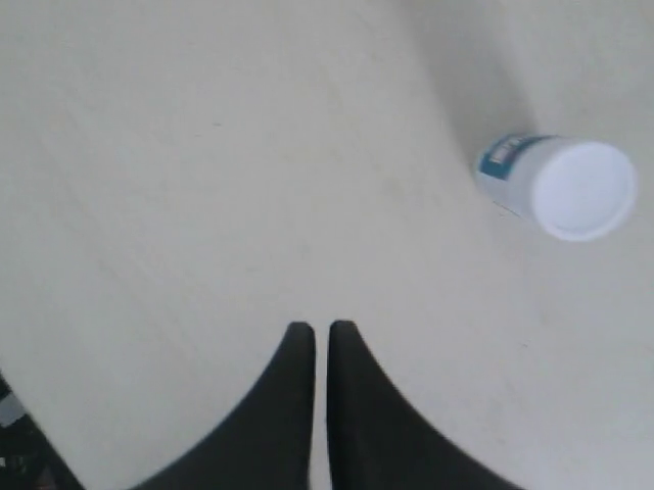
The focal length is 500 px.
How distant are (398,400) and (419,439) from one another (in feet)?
0.040

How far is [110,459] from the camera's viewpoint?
0.910 feet

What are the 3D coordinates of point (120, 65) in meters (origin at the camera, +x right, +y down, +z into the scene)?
(-0.095, -0.074, 0.236)

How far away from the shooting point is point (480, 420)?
273mm

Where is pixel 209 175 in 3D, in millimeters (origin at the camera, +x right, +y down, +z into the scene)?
(-56, -24, 246)

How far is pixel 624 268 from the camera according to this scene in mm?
255

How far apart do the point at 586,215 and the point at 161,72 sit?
0.622 feet

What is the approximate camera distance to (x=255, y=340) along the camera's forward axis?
263mm

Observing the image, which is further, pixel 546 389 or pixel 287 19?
pixel 546 389

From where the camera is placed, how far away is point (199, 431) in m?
0.275

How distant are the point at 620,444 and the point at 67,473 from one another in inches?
12.06

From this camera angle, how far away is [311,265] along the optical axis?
0.255 m

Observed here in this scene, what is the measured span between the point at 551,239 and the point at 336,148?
116mm

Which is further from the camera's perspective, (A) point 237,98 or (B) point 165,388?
(B) point 165,388

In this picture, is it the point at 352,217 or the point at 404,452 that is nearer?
the point at 404,452

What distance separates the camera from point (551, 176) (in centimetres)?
17.2

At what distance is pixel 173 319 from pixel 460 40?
196 mm

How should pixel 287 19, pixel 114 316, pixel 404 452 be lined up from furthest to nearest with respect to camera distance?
pixel 114 316, pixel 287 19, pixel 404 452

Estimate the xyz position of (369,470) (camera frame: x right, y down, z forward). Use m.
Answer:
(0.005, 0.030, 0.063)

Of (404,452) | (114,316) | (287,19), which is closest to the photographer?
(404,452)

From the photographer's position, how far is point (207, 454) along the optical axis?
0.066 metres

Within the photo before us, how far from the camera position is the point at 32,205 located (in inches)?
9.80

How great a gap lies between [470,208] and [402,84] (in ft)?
0.227
